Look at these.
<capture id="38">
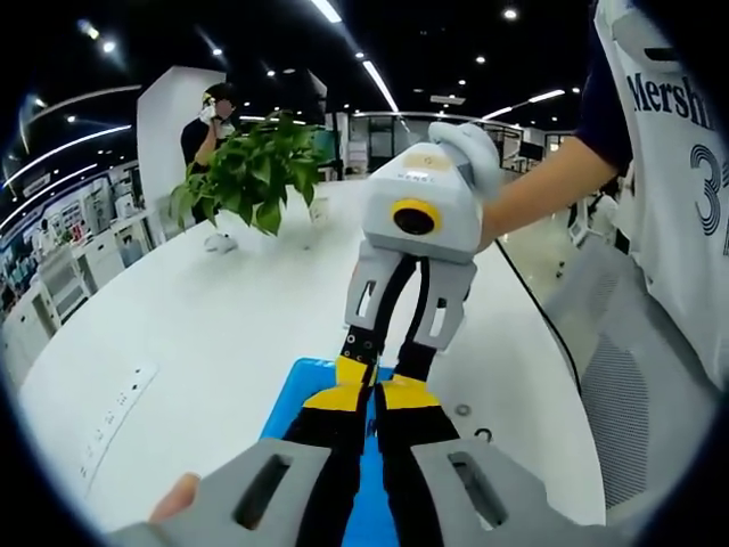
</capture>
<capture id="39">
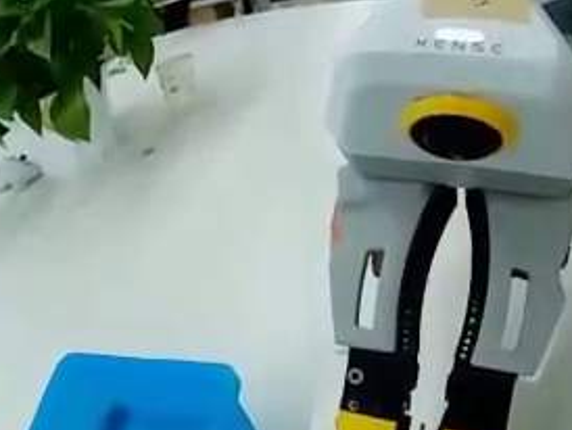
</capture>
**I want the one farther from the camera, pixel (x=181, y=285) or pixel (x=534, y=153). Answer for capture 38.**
pixel (x=534, y=153)

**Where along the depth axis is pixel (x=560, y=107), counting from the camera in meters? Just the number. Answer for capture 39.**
0.083

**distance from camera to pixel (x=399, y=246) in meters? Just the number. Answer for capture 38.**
0.163

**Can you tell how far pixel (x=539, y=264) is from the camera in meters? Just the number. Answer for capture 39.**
0.123

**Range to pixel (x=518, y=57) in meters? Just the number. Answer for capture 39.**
0.080

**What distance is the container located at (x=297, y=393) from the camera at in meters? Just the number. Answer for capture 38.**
0.202

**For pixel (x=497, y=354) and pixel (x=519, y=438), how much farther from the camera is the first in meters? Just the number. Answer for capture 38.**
0.107

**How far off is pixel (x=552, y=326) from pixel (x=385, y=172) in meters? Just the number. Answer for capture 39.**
0.074

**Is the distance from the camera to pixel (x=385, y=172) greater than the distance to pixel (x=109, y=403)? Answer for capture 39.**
no

